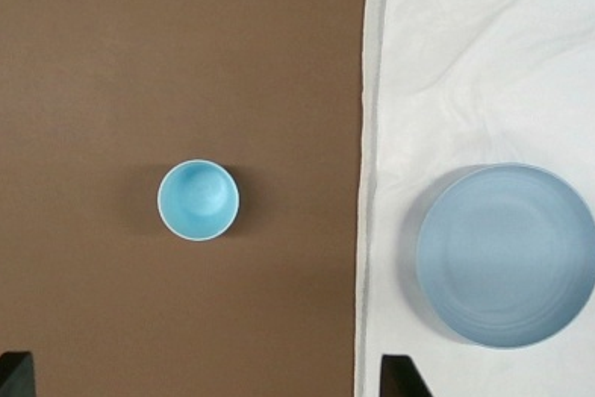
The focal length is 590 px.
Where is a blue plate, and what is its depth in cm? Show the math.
Location: (509, 237)
Edges: (443, 320), (573, 190)
Span in pixels = √((573 − 443)² + (320 − 190)²) = 184 px
Actual span ≈ 19.7 cm
Depth = focal length × actual span / span in pixels = 590 × 19.7 / 184 = 63.2 cm
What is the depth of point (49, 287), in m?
0.64
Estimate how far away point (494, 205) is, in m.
0.63
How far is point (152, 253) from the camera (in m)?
0.64
